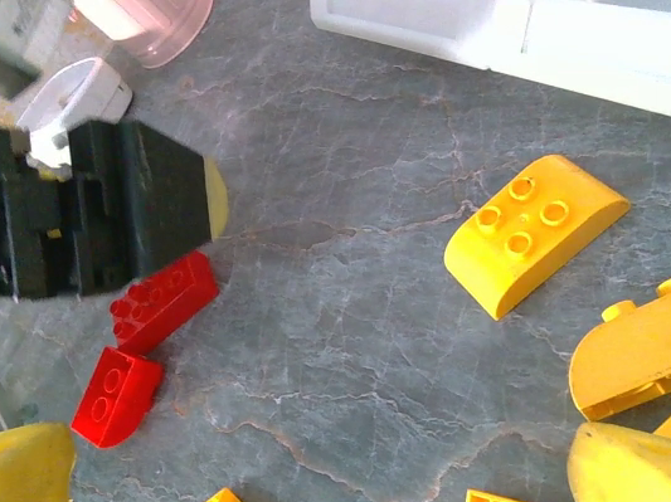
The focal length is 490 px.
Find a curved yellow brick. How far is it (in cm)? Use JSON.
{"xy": [555, 209], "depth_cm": 17.3}
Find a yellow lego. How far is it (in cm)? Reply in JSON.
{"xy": [652, 349], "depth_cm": 13.3}
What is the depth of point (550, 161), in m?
0.18
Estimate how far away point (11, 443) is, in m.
0.08
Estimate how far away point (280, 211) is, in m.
0.28
